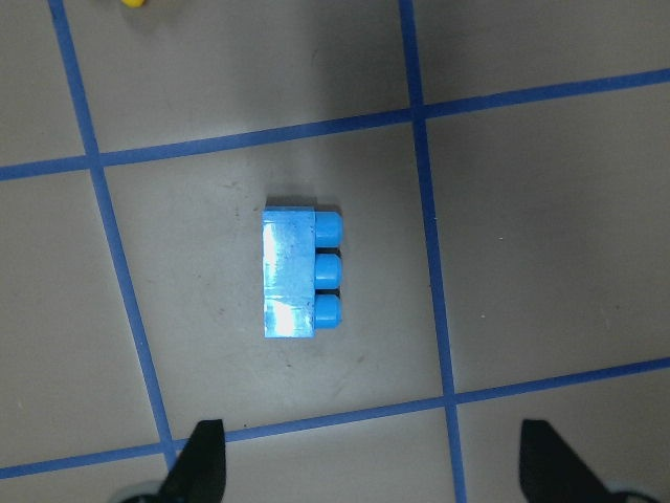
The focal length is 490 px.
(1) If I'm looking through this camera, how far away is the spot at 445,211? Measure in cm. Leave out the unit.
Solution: 37.5
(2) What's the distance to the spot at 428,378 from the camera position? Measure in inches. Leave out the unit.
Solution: 15.9
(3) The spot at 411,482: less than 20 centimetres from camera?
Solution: no
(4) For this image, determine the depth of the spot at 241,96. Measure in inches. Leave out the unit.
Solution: 13.7
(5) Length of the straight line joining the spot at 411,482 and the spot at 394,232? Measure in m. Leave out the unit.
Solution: 0.224
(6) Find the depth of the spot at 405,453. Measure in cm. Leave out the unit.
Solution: 41.9
